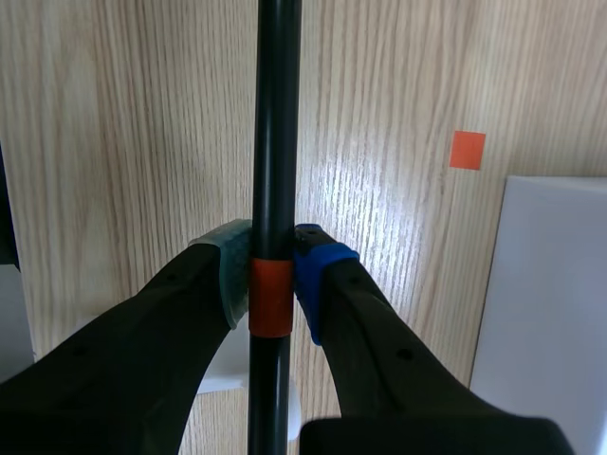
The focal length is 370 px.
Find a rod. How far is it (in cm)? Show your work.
Position in the image: (279, 19)
Edges: (252, 226), (293, 228)
Size in pixels = √((293 - 252)² + (228 - 226)²) = 41 px
Physical size ≈ 1.1 cm
Distance from the camera = focal length × physical size / size in pixels = 370 × 1.1 / 41 = 9.9 cm
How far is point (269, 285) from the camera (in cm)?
10.2
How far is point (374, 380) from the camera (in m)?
0.064
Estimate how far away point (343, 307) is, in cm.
8.1
